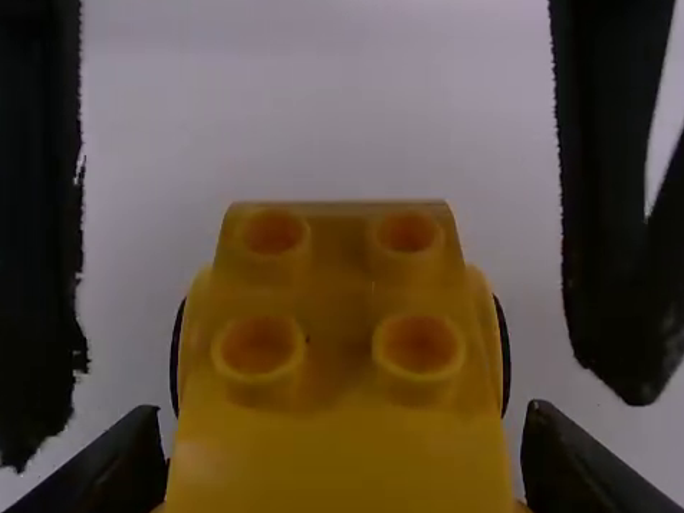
Q1. Depth reading at the surface at <558, 393>?
A1. 122 mm

Q2. How much distance lies between the surface at <229, 150> and the surface at <558, 393>, point to point?
A2. 123 mm

Q3. What's the distance to the surface at <584, 464> from the camera position?
A3. 72 mm

Q4. Say the depth of the surface at <229, 150>.
A4. 185 mm

Q5. The surface at <329, 476> vs the surface at <552, 436>: is the first one farther from the camera?
A5. nope

Q6. Checking: how far is the surface at <131, 224> from the surface at <286, 404>?
A6. 112 mm

Q7. camera to the surface at <131, 224> distance pls
A7. 160 mm

Q8. Any idea how far the surface at <552, 436> is from the surface at <329, 476>?
A8. 38 mm

